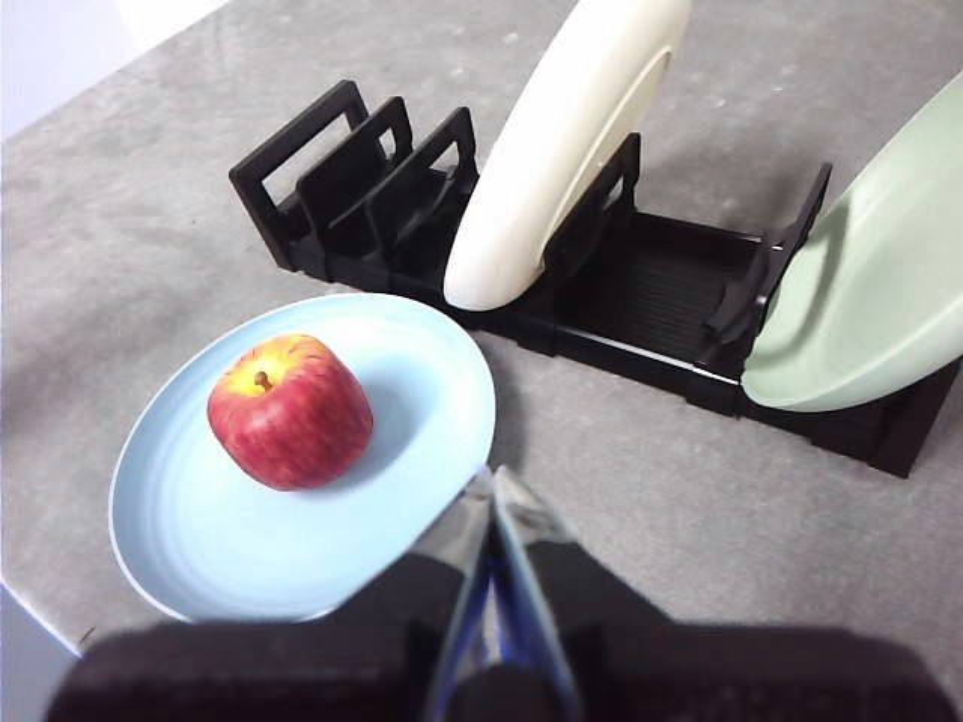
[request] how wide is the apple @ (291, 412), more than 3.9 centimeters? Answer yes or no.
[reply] Yes
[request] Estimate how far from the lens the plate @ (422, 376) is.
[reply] Approximately 37.8 centimeters.
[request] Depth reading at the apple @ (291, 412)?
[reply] Close to 29.9 centimeters.
